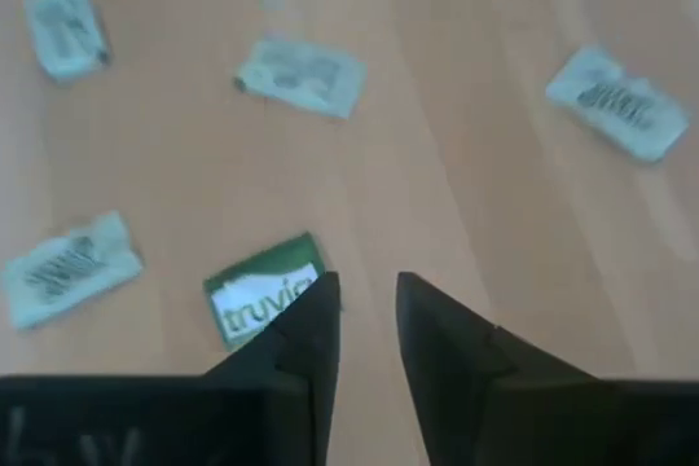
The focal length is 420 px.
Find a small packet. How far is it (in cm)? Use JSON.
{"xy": [618, 102], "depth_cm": 19.7}
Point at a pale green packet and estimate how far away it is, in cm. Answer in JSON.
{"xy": [302, 73], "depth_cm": 21.4}
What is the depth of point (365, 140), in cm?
20.3
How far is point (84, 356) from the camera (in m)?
0.18
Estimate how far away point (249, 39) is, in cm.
22.2
